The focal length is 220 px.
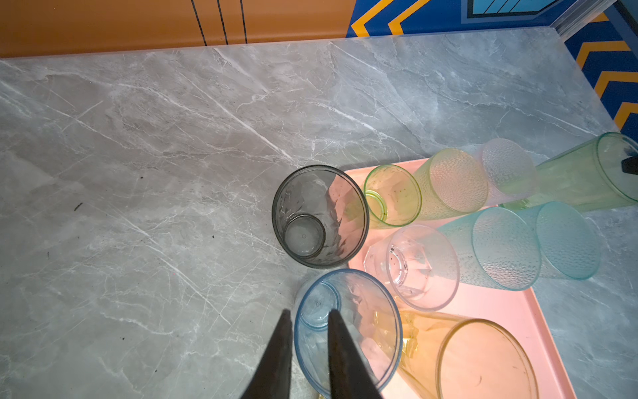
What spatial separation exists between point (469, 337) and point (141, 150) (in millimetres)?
428

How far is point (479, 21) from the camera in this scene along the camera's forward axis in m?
0.513

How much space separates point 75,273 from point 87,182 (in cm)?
10.9

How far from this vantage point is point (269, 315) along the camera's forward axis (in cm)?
28.5

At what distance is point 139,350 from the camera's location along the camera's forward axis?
0.256m

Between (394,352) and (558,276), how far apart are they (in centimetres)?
21.5

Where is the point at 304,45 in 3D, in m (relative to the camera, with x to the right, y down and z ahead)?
(-0.014, -0.263, 0.418)

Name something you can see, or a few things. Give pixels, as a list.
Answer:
- grey tumbler (320, 214)
- blue tumbler (348, 304)

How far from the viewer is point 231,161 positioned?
0.335 m

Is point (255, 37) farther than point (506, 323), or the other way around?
point (255, 37)

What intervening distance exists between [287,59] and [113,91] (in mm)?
277

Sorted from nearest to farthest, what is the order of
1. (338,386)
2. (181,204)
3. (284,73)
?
(338,386), (181,204), (284,73)

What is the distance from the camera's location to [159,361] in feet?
0.838

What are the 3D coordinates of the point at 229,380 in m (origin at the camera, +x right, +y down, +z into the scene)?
(-0.096, 0.201, 0.260)

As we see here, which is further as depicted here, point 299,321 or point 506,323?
point 506,323

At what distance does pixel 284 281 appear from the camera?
0.980 feet

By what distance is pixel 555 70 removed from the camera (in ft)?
1.658

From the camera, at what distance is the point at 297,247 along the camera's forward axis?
0.311 meters
